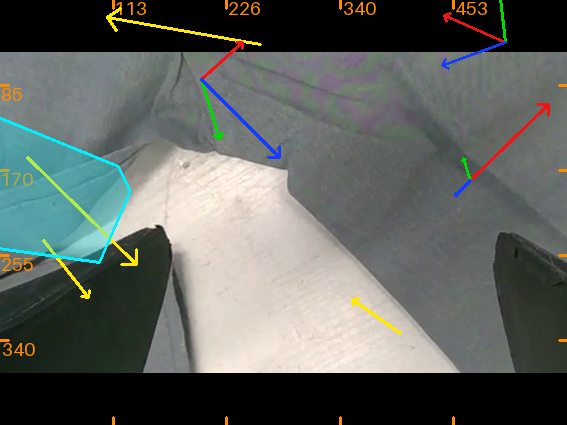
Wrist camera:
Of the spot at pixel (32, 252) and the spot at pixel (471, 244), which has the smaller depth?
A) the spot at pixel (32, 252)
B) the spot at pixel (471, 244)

B)

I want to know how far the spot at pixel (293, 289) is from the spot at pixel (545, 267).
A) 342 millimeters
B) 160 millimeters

B)

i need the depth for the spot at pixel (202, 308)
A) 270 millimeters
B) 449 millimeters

A)

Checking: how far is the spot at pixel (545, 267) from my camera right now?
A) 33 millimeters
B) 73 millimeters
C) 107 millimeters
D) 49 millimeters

C)

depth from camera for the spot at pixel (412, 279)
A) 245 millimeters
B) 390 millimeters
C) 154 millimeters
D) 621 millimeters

A)

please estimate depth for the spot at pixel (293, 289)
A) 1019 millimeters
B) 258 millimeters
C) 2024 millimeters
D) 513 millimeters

B)

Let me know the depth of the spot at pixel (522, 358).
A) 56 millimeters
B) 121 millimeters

B)

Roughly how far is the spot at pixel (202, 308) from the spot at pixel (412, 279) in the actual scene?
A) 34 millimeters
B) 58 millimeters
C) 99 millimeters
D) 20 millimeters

C)

